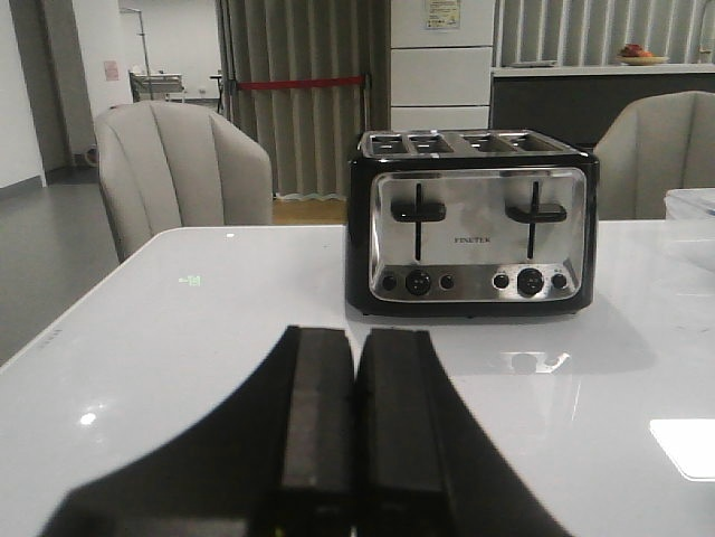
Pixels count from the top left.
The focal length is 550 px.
> how far away is the spot at pixel (207, 386) from the spot at pixel (144, 212)
In m, please. A rough figure will do.
1.15 metres
> What's the distance from my viewpoint to the spot at pixel (144, 212)? In m, please. A rough figure will do.
1.51 metres
> Which is further off, the spot at pixel (316, 357) or the spot at pixel (78, 356)?
the spot at pixel (78, 356)
> Distance of the spot at pixel (167, 337) from the lens? In m, please. A rough figure will do.
0.56 metres
